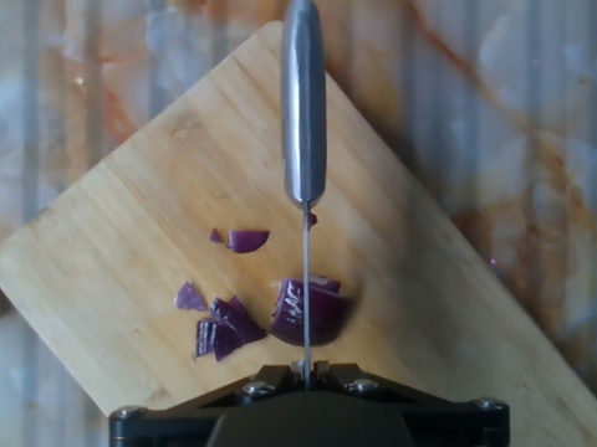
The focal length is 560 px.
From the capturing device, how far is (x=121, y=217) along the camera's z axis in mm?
344

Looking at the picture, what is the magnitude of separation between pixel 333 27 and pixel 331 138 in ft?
0.246

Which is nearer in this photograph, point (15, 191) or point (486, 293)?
point (486, 293)

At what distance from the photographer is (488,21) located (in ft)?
1.164

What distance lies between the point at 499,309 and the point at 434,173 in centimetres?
9.4

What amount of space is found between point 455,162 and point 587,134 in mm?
86

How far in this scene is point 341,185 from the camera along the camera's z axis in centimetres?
34.1

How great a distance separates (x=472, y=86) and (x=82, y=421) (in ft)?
1.072

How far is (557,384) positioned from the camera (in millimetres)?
338

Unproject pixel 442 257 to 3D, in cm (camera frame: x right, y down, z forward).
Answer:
(8.8, 2.1, 34.0)

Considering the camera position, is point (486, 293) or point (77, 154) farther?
point (77, 154)

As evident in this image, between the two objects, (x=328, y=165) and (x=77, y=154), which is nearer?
(x=328, y=165)

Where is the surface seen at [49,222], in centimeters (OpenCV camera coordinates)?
(-14.9, 0.0, 34.5)

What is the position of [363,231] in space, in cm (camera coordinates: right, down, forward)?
(4.0, 0.5, 34.1)

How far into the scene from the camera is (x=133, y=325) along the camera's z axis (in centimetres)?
34.4

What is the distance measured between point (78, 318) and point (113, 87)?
0.145m

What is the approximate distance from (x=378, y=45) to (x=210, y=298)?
19.1cm

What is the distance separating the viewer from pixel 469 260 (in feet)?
1.114

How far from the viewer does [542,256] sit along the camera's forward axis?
0.355 metres

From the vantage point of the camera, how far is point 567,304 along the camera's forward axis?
35.4 cm

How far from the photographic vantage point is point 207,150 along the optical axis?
13.51 inches
